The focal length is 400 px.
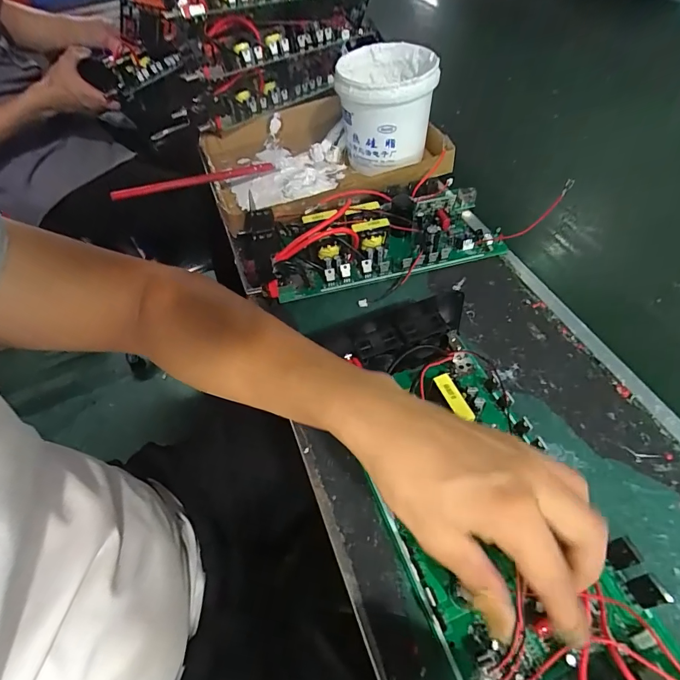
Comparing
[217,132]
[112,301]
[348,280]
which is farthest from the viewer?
[217,132]

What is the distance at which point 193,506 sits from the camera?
0.463 meters

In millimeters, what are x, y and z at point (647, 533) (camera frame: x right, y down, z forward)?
(210, 132, 274)

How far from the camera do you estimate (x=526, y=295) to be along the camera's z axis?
410mm

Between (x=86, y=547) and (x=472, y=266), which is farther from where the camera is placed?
(x=472, y=266)

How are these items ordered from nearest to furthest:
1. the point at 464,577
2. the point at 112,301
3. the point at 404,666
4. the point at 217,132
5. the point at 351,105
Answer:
the point at 464,577, the point at 404,666, the point at 112,301, the point at 351,105, the point at 217,132

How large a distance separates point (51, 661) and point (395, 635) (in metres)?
0.216

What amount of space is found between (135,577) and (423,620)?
0.222 meters

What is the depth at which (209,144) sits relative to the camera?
61.7cm

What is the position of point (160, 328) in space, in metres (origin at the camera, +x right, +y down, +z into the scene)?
(-0.135, -0.008, 0.304)

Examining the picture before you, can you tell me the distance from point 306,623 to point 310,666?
3.6cm

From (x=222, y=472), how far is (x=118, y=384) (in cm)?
93.2

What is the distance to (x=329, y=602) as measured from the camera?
0.425 meters

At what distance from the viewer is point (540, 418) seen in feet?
1.077

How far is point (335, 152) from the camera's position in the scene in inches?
22.49

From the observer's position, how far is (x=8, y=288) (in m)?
0.252

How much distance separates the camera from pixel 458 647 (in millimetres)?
247

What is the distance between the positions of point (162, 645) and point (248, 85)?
0.702 metres

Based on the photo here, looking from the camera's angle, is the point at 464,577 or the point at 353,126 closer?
the point at 464,577

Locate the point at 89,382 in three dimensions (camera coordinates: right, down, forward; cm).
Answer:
(-78.7, 13.3, 126.1)

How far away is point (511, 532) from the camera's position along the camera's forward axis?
0.190 meters

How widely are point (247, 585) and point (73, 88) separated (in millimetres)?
856

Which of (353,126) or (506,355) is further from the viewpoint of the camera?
(353,126)
